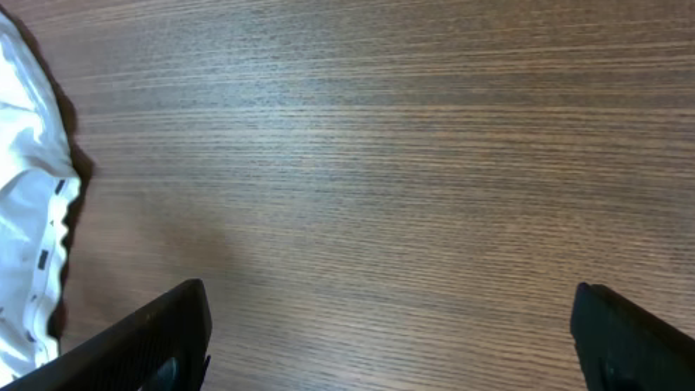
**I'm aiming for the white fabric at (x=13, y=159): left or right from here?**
left

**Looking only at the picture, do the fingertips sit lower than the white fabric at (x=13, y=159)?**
yes

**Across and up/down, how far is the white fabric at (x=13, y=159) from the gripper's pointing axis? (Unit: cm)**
left 26.1 cm, down 6.9 cm

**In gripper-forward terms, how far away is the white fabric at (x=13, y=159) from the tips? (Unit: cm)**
19.5 cm

